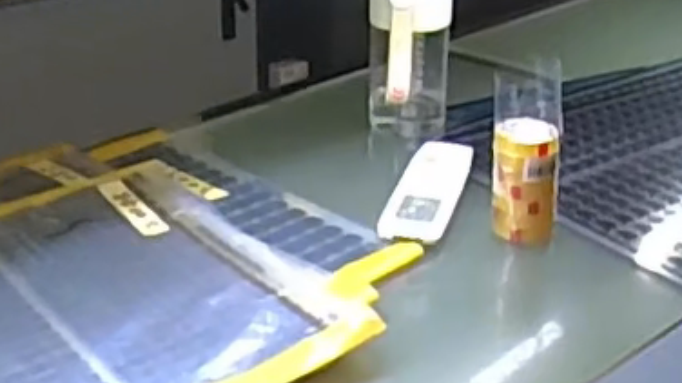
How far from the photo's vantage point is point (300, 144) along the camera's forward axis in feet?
3.629

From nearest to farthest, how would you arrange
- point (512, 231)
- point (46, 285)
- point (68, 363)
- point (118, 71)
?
point (68, 363), point (46, 285), point (512, 231), point (118, 71)

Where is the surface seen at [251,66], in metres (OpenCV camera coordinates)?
(-0.227, -0.317, 2.693)

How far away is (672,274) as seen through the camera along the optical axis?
33.28 inches

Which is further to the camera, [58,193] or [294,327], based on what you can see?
[58,193]

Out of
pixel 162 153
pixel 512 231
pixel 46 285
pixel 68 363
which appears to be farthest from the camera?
pixel 162 153

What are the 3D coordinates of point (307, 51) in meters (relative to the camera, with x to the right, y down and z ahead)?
(-0.085, -0.357, 2.706)

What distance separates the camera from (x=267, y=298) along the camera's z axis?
2.489 ft

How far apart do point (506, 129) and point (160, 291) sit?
0.303 meters

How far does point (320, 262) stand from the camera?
0.849 metres

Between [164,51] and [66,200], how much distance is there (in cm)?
174.8

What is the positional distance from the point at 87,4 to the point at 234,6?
0.348 meters

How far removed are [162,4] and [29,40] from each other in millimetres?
319

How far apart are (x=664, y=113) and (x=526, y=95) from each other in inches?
14.93

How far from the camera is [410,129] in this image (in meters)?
1.142

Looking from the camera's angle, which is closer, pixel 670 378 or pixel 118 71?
pixel 670 378

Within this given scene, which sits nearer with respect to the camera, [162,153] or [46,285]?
[46,285]

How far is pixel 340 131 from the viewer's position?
1.116m

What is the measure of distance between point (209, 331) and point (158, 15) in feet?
6.369

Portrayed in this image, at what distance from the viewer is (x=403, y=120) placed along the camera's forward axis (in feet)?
3.747

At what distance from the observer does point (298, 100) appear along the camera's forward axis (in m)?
1.119

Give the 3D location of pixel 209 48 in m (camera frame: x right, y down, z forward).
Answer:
(-0.326, -0.356, 2.646)

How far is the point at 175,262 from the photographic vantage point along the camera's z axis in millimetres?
817
